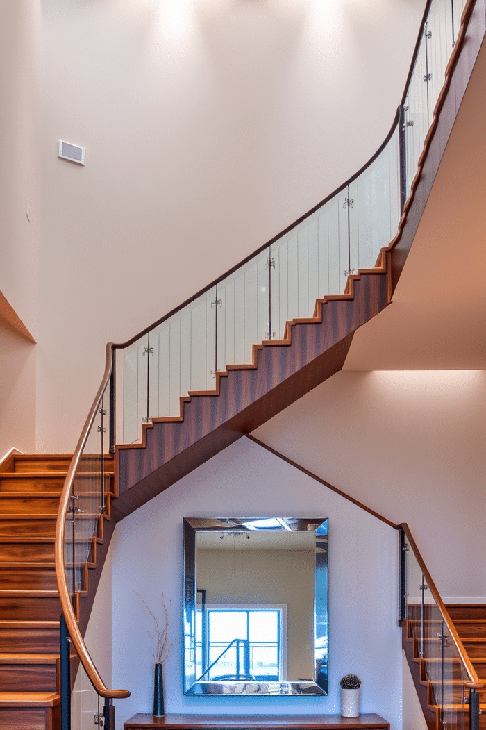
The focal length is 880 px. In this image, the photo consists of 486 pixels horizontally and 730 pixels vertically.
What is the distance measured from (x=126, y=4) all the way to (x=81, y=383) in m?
4.14

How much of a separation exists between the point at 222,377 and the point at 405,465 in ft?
8.18

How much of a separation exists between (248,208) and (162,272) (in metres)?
1.15

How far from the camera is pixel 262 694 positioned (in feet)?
25.0

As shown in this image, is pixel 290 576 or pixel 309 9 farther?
pixel 309 9

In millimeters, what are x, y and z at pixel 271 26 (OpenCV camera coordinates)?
(316, -3669, 9747)

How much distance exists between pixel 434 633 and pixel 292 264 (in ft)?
10.7

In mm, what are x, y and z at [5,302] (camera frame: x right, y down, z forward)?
(-2060, -538, 7696)

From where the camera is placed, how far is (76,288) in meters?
9.19

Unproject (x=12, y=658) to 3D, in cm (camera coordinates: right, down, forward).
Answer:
(-136, 173, 513)

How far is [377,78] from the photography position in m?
9.65

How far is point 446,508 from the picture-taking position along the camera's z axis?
335 inches

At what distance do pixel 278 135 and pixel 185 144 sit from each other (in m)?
1.00

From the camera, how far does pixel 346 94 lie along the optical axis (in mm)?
9623

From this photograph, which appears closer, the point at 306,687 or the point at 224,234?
the point at 306,687

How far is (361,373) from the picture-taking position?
8.77 metres

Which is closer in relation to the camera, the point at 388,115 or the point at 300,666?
the point at 300,666

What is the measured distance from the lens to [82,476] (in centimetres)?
606

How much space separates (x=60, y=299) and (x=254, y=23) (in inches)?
145

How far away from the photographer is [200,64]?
9.67 metres

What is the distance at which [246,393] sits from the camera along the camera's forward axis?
7076 mm
